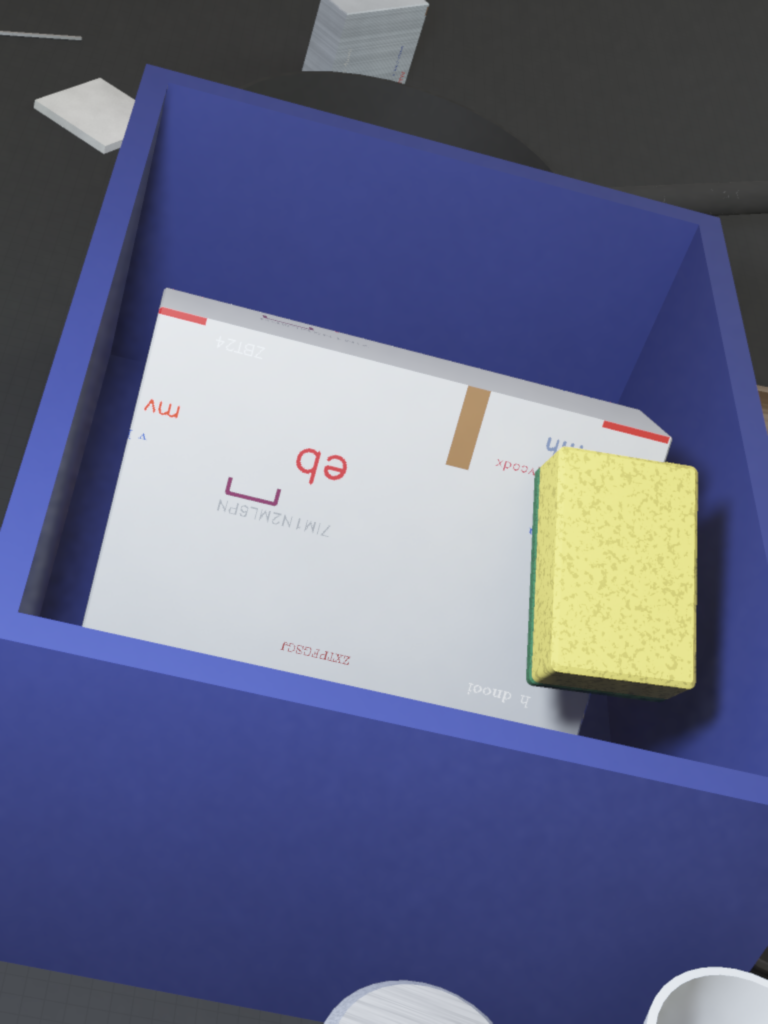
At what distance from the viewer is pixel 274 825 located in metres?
0.601

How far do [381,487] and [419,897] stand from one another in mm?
165

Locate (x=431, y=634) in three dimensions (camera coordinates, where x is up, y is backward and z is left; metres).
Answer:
(-0.050, -0.715, -0.019)

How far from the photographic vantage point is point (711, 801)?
1.920 feet

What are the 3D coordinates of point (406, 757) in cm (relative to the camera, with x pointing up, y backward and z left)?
(-8.1, -57.6, -0.7)

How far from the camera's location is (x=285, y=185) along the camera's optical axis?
2.882 ft

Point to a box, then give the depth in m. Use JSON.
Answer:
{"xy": [341, 509], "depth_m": 0.698}

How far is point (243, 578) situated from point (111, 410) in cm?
24.3

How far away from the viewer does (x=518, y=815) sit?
59.3cm

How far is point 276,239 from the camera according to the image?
89.9cm

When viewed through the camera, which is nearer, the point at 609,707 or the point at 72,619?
the point at 72,619

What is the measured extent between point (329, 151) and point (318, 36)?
394 millimetres

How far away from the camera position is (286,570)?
2.304 feet

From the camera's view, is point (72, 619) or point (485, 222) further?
point (485, 222)

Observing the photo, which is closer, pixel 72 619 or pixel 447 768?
pixel 447 768

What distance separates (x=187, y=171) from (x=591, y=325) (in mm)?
227

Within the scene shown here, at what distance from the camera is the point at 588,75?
139.7 cm

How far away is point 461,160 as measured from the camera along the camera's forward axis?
867 mm
